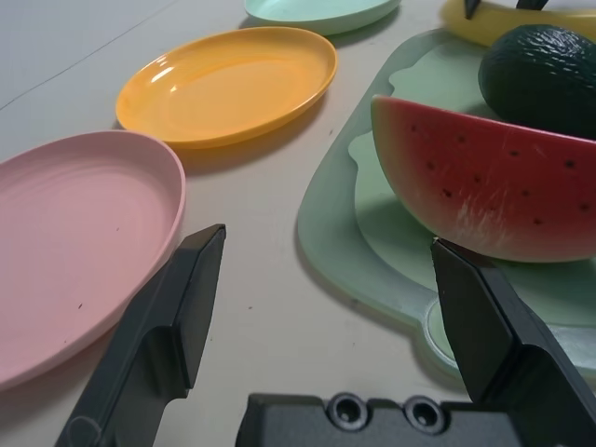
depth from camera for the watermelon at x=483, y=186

About 147 millimetres.

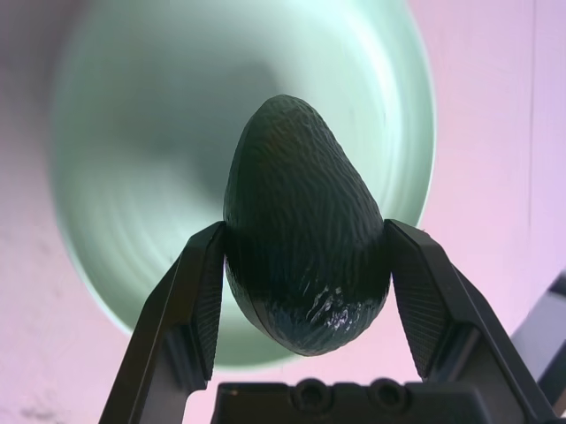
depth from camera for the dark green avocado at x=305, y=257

About 94 millimetres.

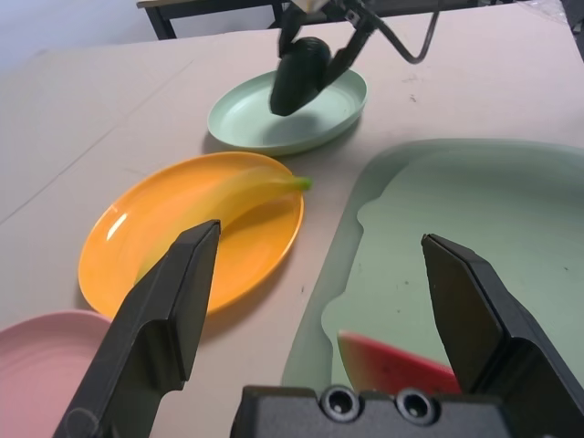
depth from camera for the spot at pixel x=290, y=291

About 244 millimetres.

